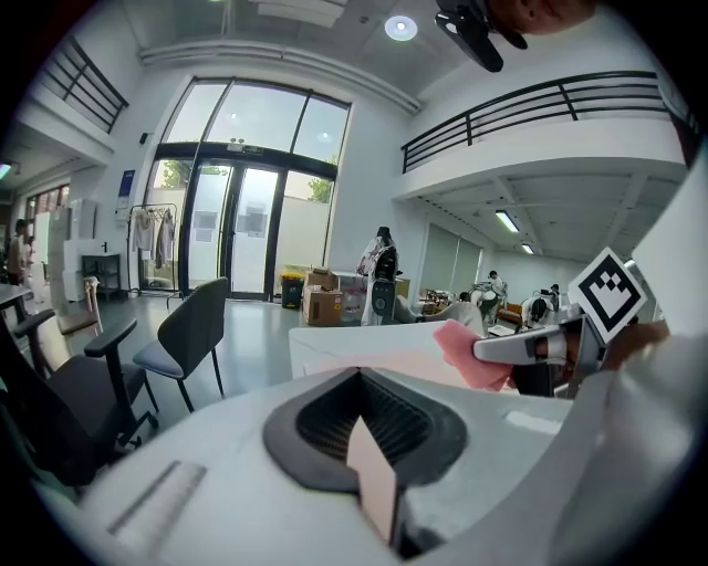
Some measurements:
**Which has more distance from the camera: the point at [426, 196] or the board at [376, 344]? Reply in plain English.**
In terms of distance to the camera, between the board at [376, 344] and the point at [426, 196] the larger belongs to the point at [426, 196].

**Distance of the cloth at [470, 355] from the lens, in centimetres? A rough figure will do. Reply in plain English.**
From where the picture was taken, the cloth at [470, 355] is about 17 centimetres away.

